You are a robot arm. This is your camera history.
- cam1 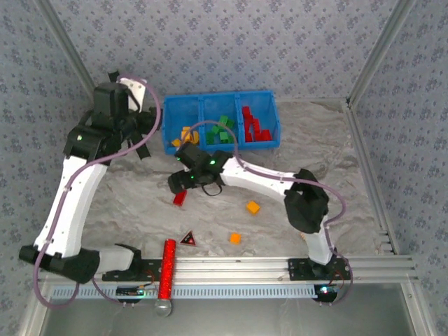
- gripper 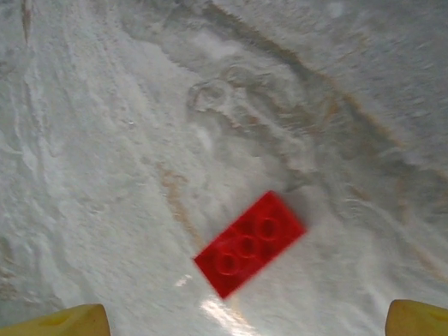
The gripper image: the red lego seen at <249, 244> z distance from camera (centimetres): 19.3
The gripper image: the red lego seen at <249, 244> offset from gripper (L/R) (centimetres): 0.2 right
